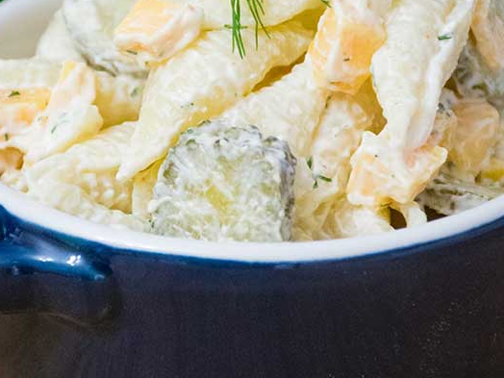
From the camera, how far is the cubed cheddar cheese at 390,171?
31.4 cm

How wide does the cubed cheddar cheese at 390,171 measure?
1.6 cm

